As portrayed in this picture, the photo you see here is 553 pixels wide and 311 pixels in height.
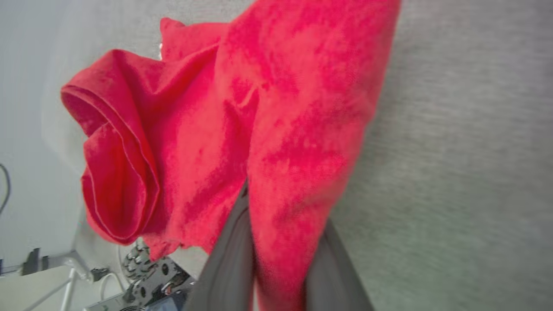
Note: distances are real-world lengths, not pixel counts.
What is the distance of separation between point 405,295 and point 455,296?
0.020m

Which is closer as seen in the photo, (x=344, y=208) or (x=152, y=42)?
(x=344, y=208)

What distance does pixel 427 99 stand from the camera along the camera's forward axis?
0.312 feet

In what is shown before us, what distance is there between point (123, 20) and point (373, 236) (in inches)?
13.80

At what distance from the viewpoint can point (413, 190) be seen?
0.318ft

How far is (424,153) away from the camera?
95mm

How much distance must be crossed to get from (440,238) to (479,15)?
0.328 feet

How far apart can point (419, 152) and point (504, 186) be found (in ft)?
0.110

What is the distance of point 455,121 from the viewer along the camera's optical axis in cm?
9.0

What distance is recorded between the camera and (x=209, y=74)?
0.445 feet

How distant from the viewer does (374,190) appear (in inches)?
4.14

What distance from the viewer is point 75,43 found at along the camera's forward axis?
35.0cm

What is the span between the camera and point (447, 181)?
3.58 inches

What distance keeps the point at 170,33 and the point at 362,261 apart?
8.22 inches

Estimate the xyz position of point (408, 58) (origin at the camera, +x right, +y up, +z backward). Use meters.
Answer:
(0.064, 0.045, -0.099)

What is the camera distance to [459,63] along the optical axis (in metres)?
0.090

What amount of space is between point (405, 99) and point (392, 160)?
0.096ft

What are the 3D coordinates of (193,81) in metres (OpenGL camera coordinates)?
(-0.055, 0.048, -0.142)

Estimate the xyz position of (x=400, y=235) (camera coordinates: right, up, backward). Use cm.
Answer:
(6.0, -4.0, -10.0)

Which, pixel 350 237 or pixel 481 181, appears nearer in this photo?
pixel 481 181
